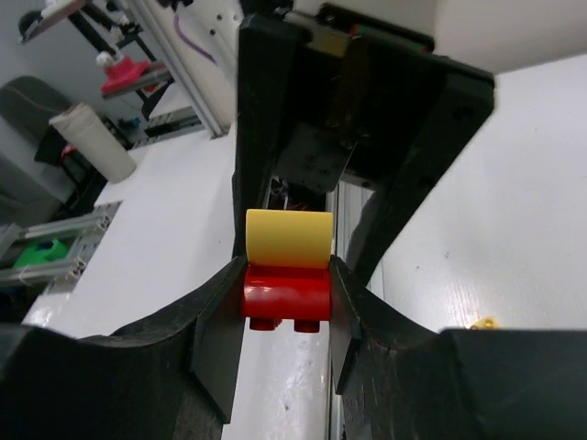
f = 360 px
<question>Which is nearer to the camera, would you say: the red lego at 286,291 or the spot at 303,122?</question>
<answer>The red lego at 286,291</answer>
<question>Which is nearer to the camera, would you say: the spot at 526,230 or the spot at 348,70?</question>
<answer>The spot at 348,70</answer>
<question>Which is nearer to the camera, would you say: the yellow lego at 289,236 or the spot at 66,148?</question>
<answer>The yellow lego at 289,236</answer>
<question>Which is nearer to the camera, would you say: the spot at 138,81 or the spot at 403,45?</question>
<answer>The spot at 403,45</answer>
